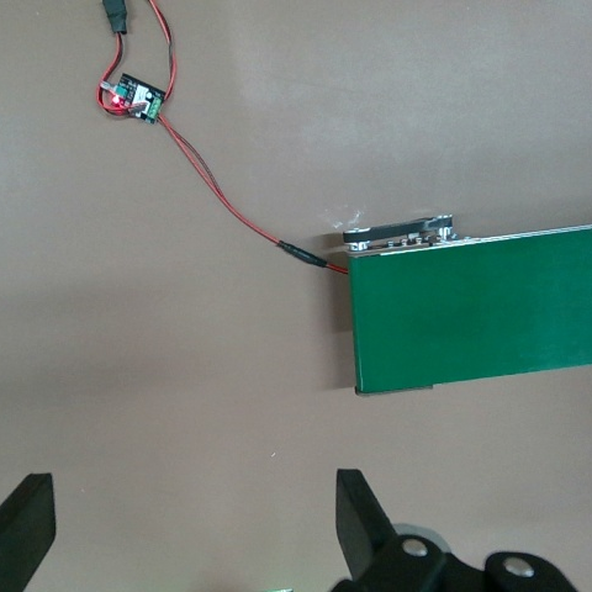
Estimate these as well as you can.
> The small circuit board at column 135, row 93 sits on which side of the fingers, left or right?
left
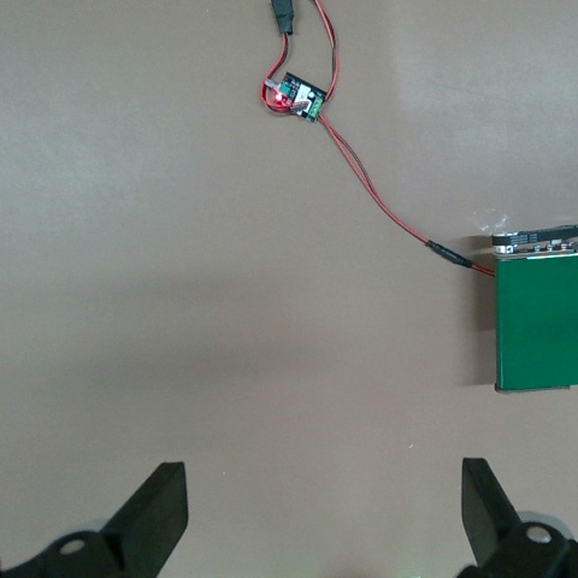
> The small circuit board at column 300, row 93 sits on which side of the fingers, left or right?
left
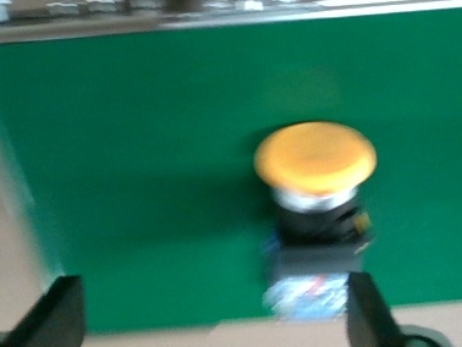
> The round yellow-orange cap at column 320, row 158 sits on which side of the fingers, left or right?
right
